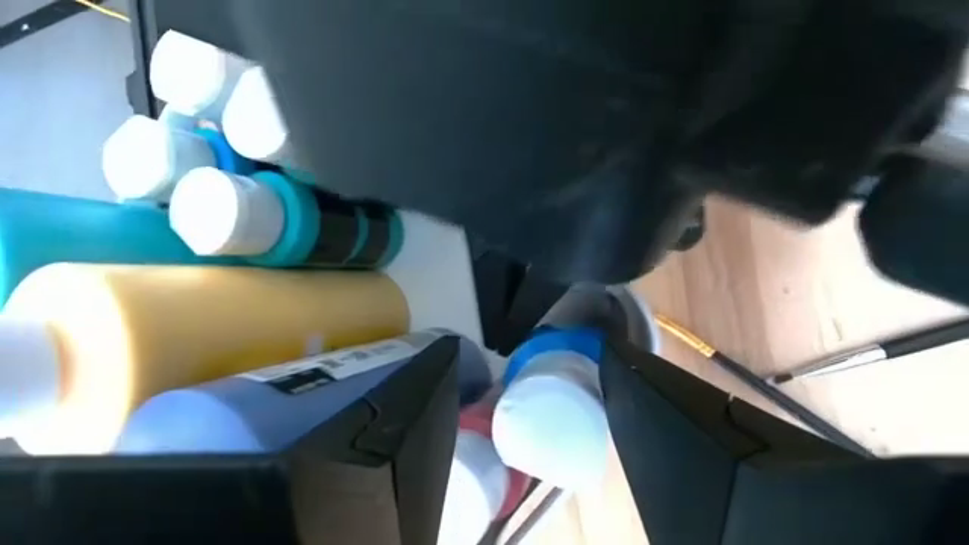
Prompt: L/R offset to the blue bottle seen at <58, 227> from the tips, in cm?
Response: Probably 12.9cm left.

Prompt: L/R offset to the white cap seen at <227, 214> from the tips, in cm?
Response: Probably 8.8cm left.

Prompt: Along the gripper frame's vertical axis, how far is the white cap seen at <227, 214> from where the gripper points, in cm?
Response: Move the gripper 2.3cm up.

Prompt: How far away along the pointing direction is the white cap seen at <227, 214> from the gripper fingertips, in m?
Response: Around 0.046m forward.

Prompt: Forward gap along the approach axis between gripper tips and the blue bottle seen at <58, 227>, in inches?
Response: Approximately 1.3in.

